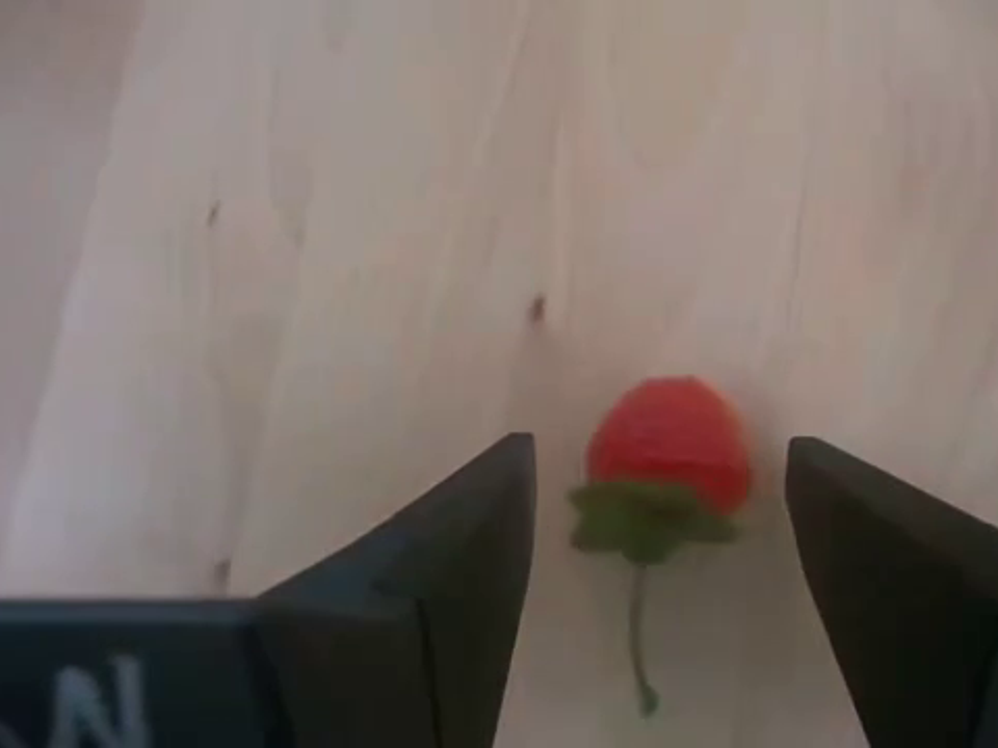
Operator: image from the wrist: is it up or down to get on the thin stem
Return JSON.
Robot: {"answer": "down"}
